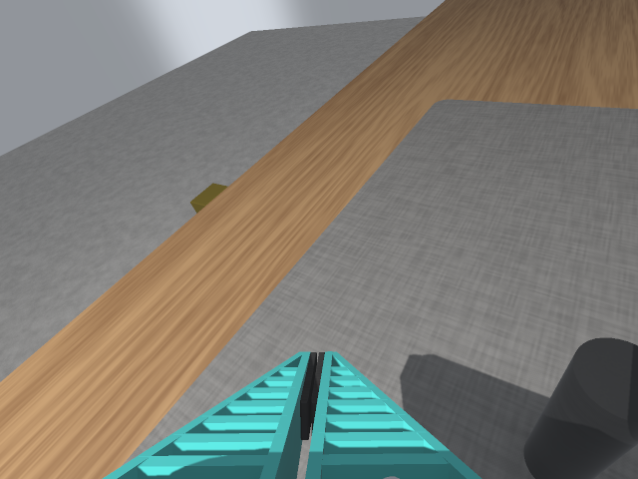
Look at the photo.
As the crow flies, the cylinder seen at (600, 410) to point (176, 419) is 8.2 inches.
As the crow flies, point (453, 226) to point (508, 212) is 1.8 inches.
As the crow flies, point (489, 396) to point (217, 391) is 6.1 inches.
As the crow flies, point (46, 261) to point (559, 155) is 92.8 inches.
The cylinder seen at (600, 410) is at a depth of 3.4 inches.
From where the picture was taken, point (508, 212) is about 10.3 inches away.
